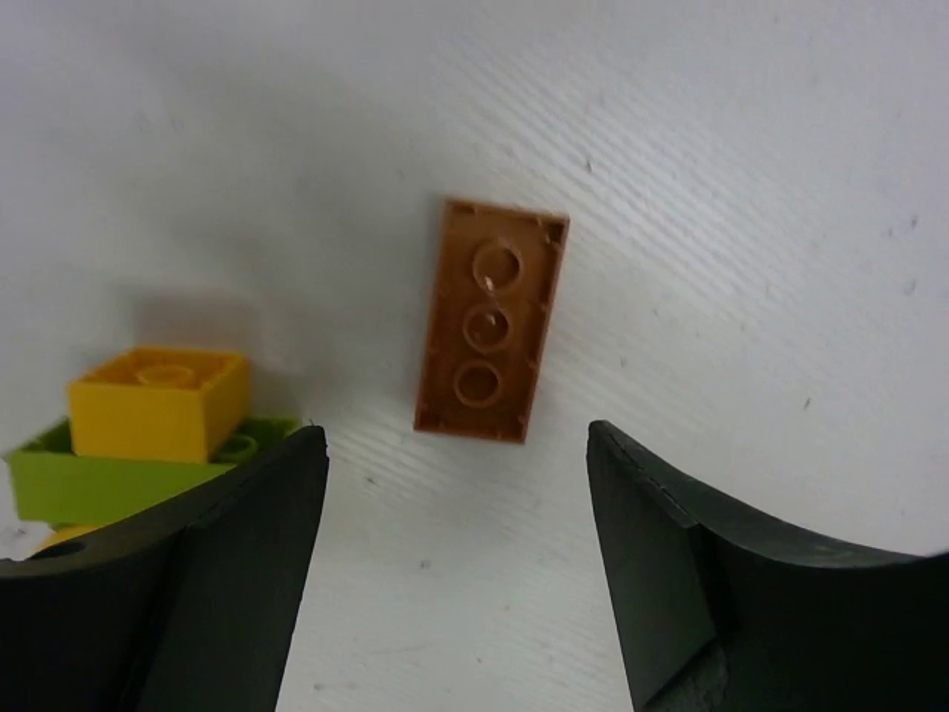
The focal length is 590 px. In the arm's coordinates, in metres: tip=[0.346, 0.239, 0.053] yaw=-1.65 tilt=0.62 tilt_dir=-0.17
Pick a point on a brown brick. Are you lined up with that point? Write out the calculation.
Brown brick: pixel (490, 318)
Spot straight below the gripper: (454, 404)
Error right in the image ≈ 0.010 m
Error up in the image ≈ 0.026 m
Image right, in the arm's axes = (cos(yaw), sin(yaw)) = (cos(-1.65), sin(-1.65)) = (-0.079, -0.997)
Image up, in the arm's axes = (-sin(yaw), cos(yaw)) = (0.997, -0.079)
Move = error right × image right + error up × image up = 0.010 × (-0.079, -0.997) + 0.026 × (0.997, -0.079) = (0.025, -0.012) m
New position = tip + move = (0.346, 0.239) + (0.025, -0.012) = (0.371, 0.227) m
Length of the move = √(0.025² + (-0.012)²) = 0.028 m
Lined up (within 0.02 m)? 0.028 ≥ 0.02, so no
